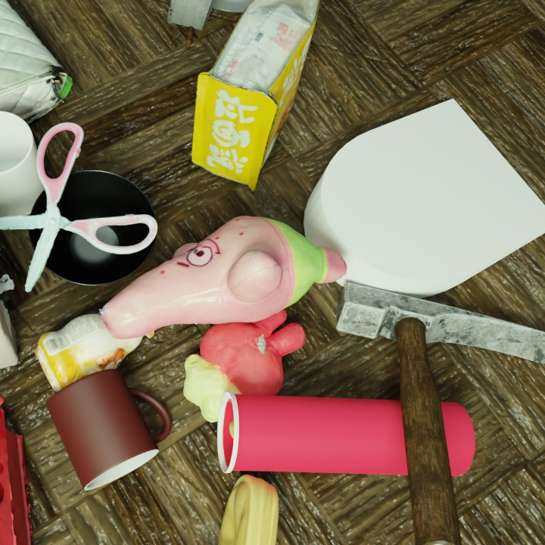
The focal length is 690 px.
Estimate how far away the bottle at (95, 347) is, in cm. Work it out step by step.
Edge pixels: (47, 380), (142, 336)
Real size across the view ≈ 9.9 cm
Size in pixels = √((142 - 47)² + (380 - 336)²) = 105 px
Depth = focal length · real size / size in pixels = 690 · 9.9 / 105 = 65.1 cm
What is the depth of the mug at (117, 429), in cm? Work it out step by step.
Edge pixels: (68, 456), (166, 408)
Real size across the view ≈ 10.0 cm
Size in pixels = √((166 - 68)² + (456 - 408)²) = 109 px
Depth = focal length · real size / size in pixels = 690 · 10.0 / 109 = 63.3 cm
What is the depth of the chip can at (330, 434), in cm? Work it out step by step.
Edge pixels: (216, 431), (475, 437)
Real size across the view ≈ 23.3 cm
Size in pixels = √((475 - 216)² + (437 - 431)²) = 259 px
Depth = focal length · real size / size in pixels = 690 · 23.3 / 259 = 62.1 cm
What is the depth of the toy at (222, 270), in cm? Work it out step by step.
Edge pixels: (115, 337), (304, 236)
Real size across the view ≈ 20.1 cm
Size in pixels = √((304 - 115)² + (337 - 236)²) = 214 px
Depth = focal length · real size / size in pixels = 690 · 20.1 / 214 = 64.8 cm
